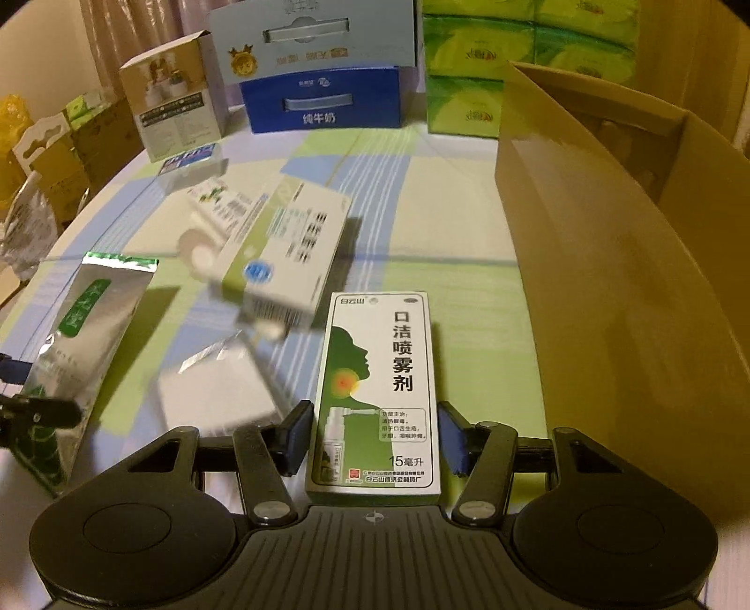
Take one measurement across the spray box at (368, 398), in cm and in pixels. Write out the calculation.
True size ≈ 4.5 cm
Edges: (316, 399), (435, 398)
Size in pixels = √((435 - 316)² + (399 - 398)²) = 119 px
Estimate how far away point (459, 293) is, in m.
0.239
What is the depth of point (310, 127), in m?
0.441
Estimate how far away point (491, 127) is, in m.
0.379
